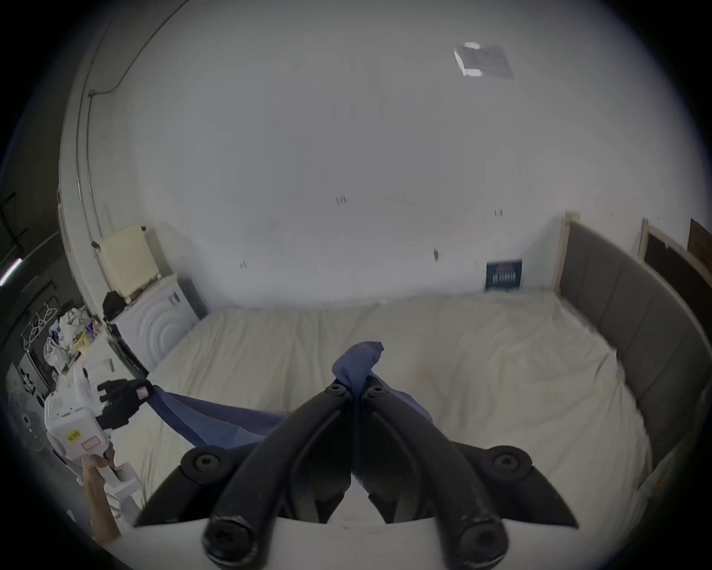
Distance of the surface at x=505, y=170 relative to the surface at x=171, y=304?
191.1 cm.

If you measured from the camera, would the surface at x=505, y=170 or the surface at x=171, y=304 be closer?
The surface at x=505, y=170.

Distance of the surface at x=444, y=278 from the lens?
85.0 cm.

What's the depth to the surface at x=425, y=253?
81.6 cm.

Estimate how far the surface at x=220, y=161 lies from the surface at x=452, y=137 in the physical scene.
103.4 cm.

